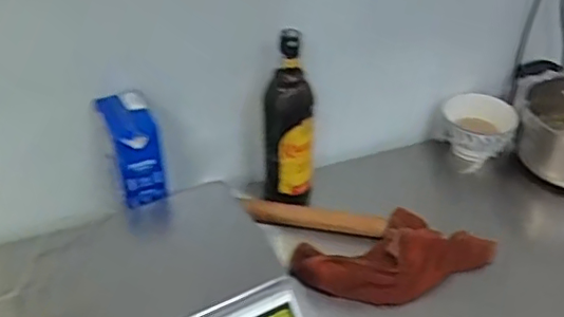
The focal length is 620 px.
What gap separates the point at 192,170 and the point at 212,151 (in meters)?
0.057

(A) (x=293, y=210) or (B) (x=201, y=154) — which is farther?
(B) (x=201, y=154)

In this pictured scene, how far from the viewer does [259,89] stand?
3.039ft

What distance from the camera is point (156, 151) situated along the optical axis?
0.838 m

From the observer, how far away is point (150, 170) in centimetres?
84.6

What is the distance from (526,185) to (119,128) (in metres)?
0.703

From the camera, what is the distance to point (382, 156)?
114.8 cm

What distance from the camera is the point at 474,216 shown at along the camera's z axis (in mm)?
1121

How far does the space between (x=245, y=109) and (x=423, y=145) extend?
0.366m

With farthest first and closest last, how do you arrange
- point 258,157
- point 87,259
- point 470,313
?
point 258,157 → point 87,259 → point 470,313

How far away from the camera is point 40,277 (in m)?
0.741

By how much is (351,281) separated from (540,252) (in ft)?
1.490

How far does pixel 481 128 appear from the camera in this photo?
118.9cm

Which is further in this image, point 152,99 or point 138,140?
point 152,99

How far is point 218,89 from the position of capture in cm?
96.3

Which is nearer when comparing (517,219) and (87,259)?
(87,259)

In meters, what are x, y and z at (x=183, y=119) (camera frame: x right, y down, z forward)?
(-0.159, -0.062, 1.023)

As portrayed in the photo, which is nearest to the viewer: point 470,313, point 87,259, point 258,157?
point 470,313

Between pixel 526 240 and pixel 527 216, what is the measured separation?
4.8cm

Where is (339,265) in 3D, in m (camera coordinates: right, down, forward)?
(0.078, 0.145, 0.830)

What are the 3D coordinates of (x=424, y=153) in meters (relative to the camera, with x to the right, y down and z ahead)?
(0.264, -0.009, 1.136)

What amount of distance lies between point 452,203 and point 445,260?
29.3 centimetres

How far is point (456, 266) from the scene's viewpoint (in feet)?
2.844
